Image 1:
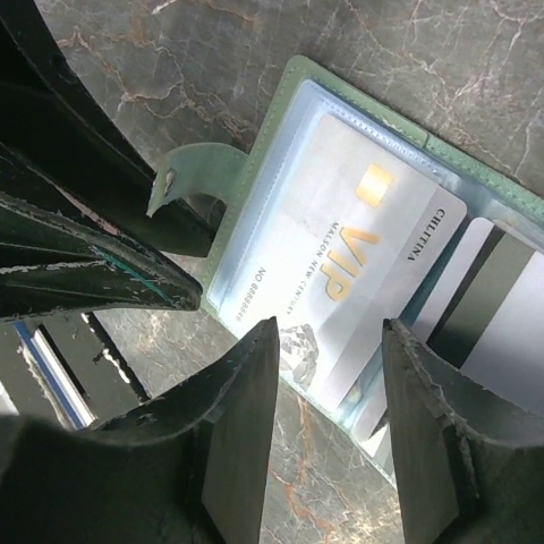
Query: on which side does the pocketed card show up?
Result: right
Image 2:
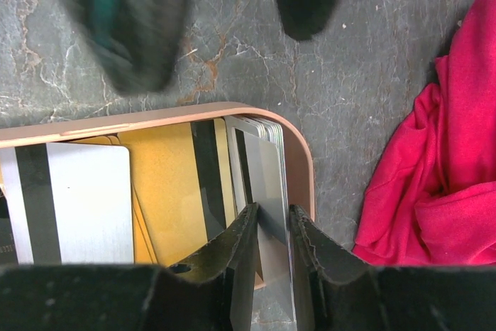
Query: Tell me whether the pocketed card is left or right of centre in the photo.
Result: left
